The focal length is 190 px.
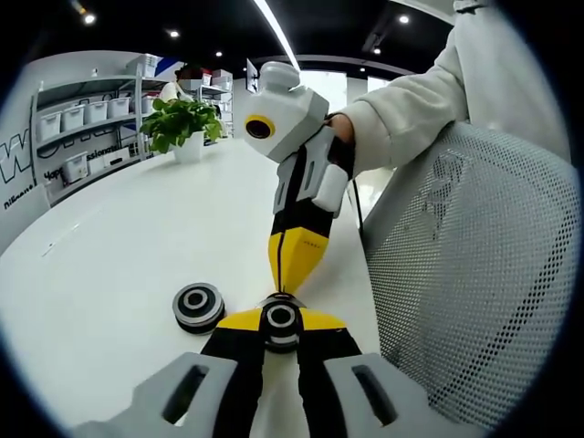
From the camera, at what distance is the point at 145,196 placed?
384 mm

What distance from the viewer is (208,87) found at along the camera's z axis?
9.523ft

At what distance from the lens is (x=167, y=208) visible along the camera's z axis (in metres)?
0.321

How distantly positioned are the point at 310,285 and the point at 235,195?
25.8 cm

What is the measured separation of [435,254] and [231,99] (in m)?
5.294

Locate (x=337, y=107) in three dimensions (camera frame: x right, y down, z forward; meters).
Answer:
(1.449, -3.340, 4.744)

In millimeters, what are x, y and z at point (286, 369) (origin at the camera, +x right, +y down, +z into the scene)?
(0, 100, 104)

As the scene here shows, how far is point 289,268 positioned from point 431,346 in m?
0.138

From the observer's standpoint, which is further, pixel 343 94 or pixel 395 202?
pixel 343 94

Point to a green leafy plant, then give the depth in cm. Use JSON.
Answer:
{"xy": [178, 118], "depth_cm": 57.8}

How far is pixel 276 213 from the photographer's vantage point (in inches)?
7.01

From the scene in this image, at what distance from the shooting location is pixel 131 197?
0.386 meters

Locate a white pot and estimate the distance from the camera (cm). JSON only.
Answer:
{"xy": [190, 147], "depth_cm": 68.2}

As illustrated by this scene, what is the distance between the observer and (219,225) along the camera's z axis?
0.269 meters

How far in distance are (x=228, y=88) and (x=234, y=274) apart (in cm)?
485.3

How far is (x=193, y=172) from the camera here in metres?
0.554

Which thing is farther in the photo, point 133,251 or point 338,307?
point 133,251

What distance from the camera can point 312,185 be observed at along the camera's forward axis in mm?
136

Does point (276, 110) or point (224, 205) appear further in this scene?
point (224, 205)
